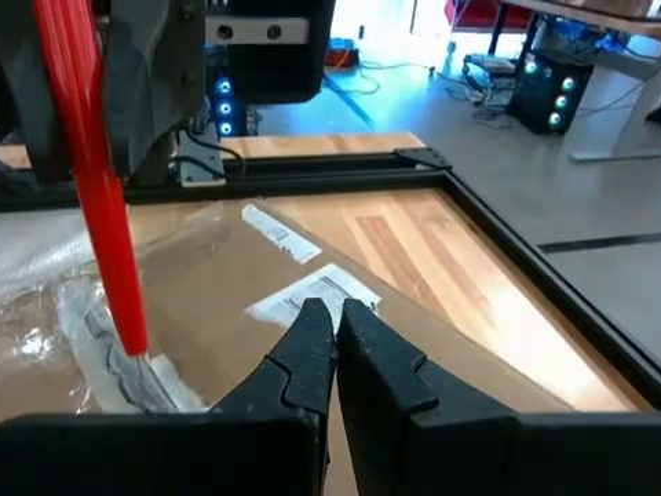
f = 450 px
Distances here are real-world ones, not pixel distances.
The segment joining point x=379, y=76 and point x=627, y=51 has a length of 1.77 metres.
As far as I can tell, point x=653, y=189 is 2.56 metres from the camera.
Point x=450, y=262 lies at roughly 0.47 metres from the camera.
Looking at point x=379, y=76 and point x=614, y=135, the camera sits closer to point x=614, y=135.
